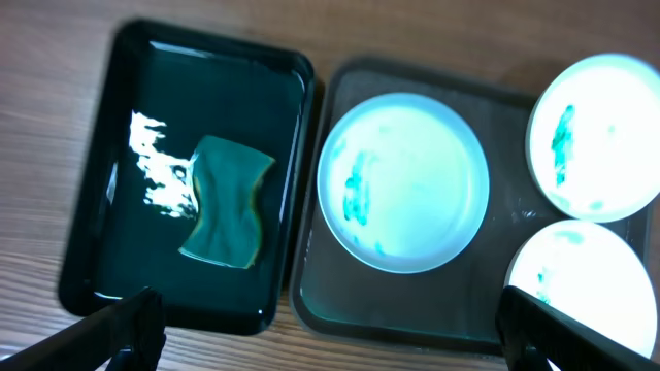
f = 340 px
Align with the smaller black tray at pixel 429,309: left or right?
Answer:
Right.
Which side would I find the green sponge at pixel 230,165 on relative to my fingers, left or right?
Answer:
Left.
Lateral offset, tool tip to the white plate at pixel 404,168? No need to be exact.
Answer:
Right: 8 centimeters.
Along the approach vector, what's the offset from the TCP to the green sponge? No need to be exact.
Answer:
22 centimeters.
Quick check: fingertips to the white plate at pixel 404,168, along the approach axis, how far? No need to be exact.
Answer:
27 centimeters.
How far must you still advance to be level with the smaller black tray at pixel 429,309? No need to be exact.
Answer:
20 centimeters.
How far vertically does the smaller black tray at pixel 429,309 sit from the gripper's forward line, in the gripper's own frame? No need to be exact.
Answer:
Down: 21 centimeters.
